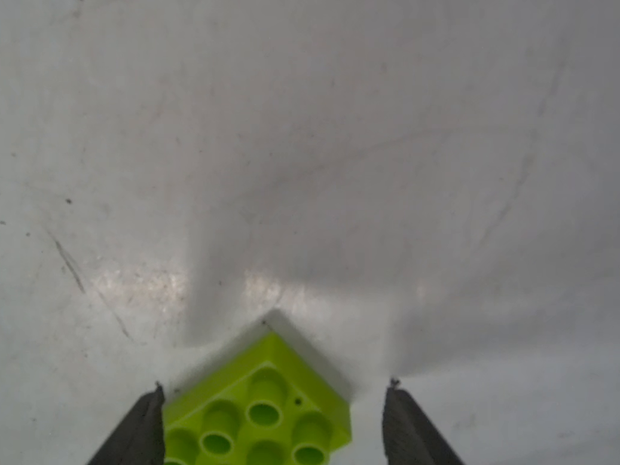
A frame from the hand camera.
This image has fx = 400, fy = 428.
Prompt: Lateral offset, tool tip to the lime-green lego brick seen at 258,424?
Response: Left: 5 millimeters

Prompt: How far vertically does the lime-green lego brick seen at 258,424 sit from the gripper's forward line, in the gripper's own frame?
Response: Down: 4 millimeters

